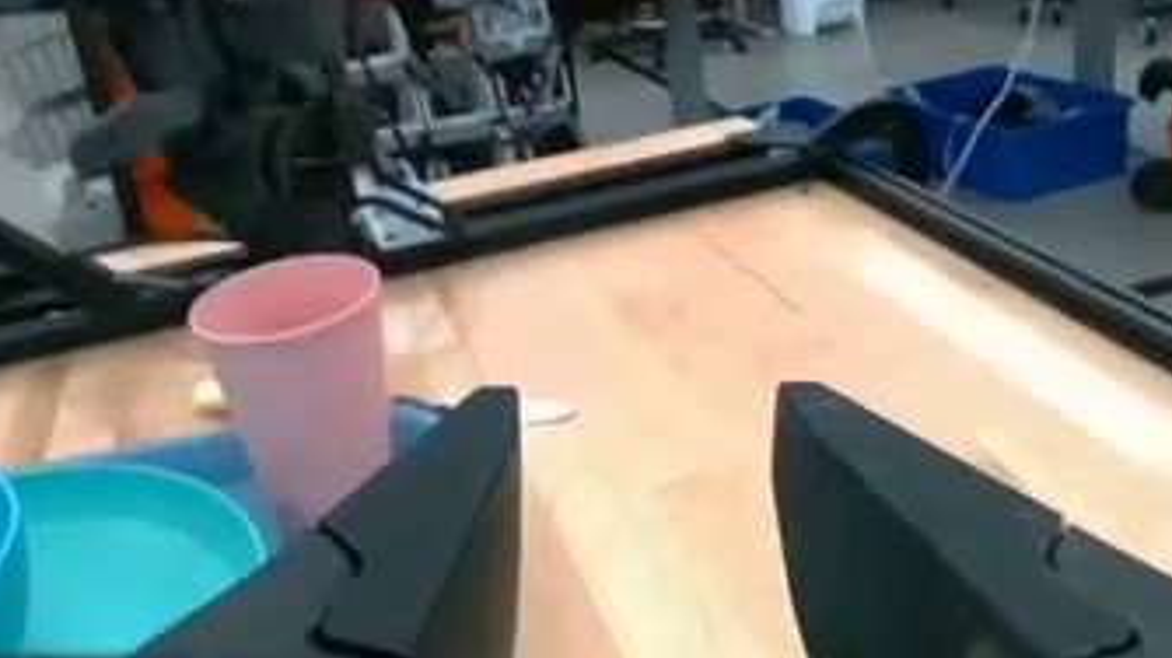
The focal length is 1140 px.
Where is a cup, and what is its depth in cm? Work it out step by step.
Position in the image: (295, 369)
Opposite edges: (232, 417), (383, 350)
Size in pixels = √((383 - 232)² + (417 - 350)²) = 165 px
Actual size ≈ 6.8 cm
Distance from the camera = focal length · actual size / size in pixels = 1140 · 6.8 / 165 = 47.0 cm
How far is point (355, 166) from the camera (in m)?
0.752
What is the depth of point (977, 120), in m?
2.831
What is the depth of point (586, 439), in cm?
54.7
